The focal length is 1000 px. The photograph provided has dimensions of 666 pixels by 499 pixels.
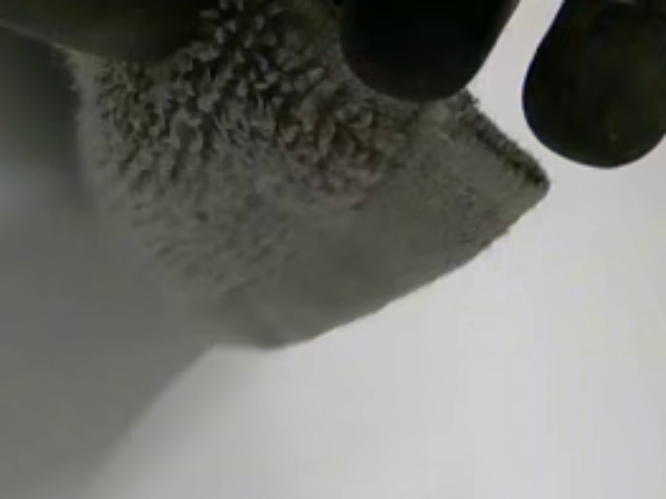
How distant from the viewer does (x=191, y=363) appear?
0.328 m

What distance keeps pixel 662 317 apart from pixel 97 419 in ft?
1.167

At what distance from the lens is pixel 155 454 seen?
1.012 feet

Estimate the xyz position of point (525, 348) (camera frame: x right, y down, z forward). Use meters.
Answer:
(0.085, 0.043, 0.455)

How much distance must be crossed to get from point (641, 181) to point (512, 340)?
0.200m

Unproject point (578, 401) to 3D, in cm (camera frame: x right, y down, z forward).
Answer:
(11.2, 6.8, 46.9)

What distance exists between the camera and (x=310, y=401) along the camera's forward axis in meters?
0.357

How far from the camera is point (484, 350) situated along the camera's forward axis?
43.4cm

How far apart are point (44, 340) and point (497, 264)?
23.2 cm

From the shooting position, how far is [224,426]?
32.9 centimetres

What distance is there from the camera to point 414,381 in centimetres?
39.7

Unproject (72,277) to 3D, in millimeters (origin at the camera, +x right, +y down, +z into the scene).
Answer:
(-81, 8, 308)

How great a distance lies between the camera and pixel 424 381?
1.318 feet

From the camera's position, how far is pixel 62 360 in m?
0.297

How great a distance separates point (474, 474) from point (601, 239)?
187 mm

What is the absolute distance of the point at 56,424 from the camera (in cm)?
29.0
